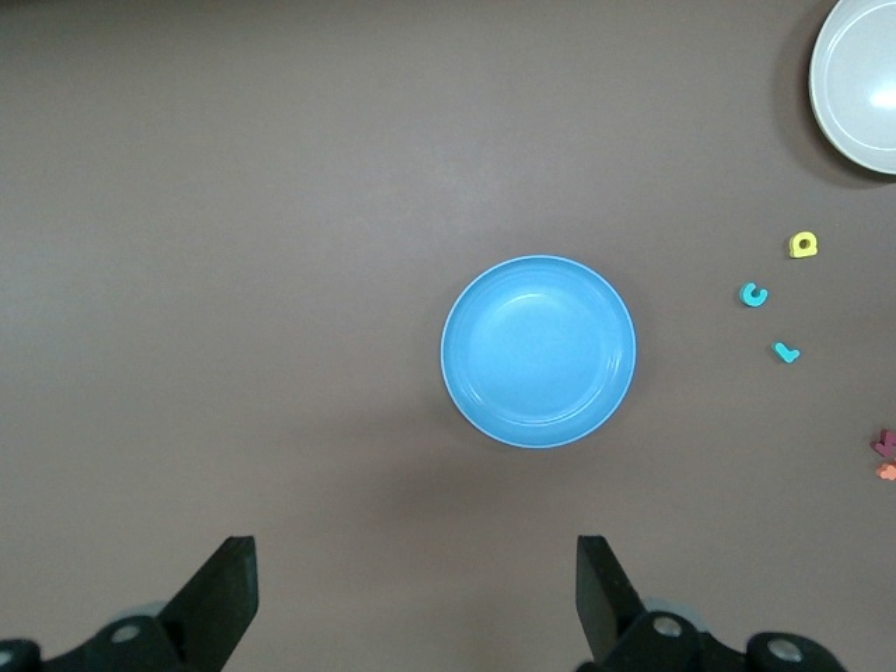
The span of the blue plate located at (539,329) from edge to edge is 19.7 cm.
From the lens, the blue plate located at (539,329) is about 56.5 cm away.
